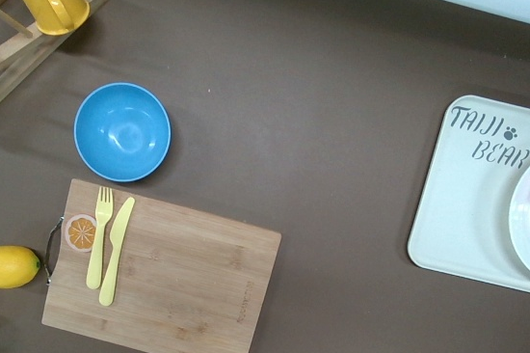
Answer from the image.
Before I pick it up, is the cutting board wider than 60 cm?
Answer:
no
